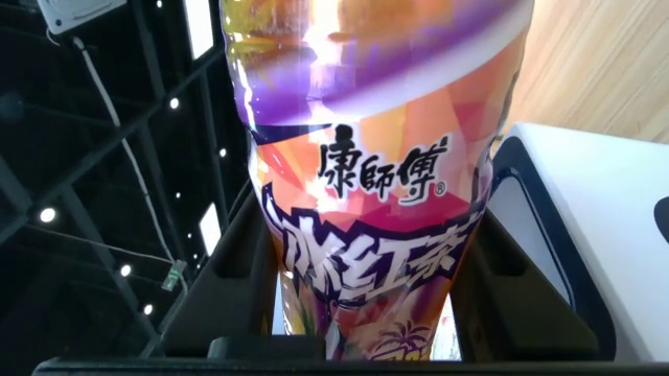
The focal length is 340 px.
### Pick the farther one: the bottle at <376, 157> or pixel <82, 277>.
Pixel <82, 277>

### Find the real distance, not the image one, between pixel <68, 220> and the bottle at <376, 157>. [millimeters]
Approximately 3842 millimeters

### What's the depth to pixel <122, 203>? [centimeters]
Approximately 347.8 centimeters

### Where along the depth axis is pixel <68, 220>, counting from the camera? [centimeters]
Approximately 306.8 centimeters

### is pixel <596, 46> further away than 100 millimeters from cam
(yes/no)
Yes

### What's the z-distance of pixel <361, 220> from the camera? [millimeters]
Approximately 71 millimeters

